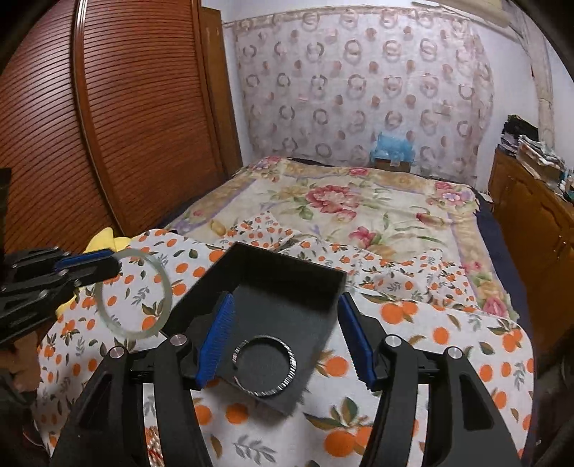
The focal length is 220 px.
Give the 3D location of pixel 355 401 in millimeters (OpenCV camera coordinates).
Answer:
(59, 135, 145)

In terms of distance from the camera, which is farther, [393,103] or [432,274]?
[393,103]

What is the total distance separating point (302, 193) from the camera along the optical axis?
106.0 centimetres

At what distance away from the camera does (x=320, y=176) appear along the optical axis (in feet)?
3.923

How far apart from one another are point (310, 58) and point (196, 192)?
1.475 metres

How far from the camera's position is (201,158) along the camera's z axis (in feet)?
3.618

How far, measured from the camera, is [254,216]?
88.2 centimetres

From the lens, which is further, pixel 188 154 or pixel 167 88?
pixel 188 154

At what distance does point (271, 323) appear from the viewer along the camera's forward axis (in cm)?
21.9

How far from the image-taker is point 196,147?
104.5cm

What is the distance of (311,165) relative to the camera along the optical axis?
130.3cm

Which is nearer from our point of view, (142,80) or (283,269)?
(283,269)

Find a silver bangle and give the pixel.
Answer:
(293,365)

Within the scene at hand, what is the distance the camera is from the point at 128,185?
2.401ft

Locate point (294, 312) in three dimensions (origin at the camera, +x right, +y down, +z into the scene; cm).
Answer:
(0.9, 7.4, 22.7)

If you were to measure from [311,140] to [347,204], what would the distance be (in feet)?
3.986

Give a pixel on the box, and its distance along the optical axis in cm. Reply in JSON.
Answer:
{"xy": [287, 284], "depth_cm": 23.2}

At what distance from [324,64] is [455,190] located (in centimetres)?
141.5

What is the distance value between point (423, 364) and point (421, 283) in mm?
476
